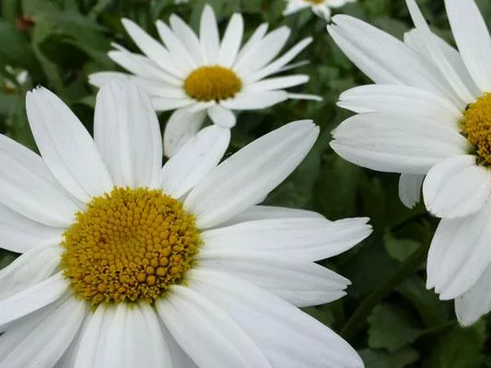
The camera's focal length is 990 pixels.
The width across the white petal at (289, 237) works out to 0.008 m.
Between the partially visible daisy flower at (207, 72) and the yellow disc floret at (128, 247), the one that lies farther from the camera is the partially visible daisy flower.
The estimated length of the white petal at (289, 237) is 0.032 m.
